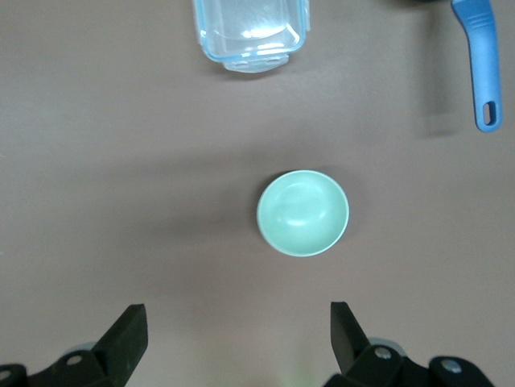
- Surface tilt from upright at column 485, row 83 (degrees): 78
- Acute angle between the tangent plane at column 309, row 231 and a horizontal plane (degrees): 25
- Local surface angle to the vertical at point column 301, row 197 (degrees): 89
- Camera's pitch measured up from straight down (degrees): 15
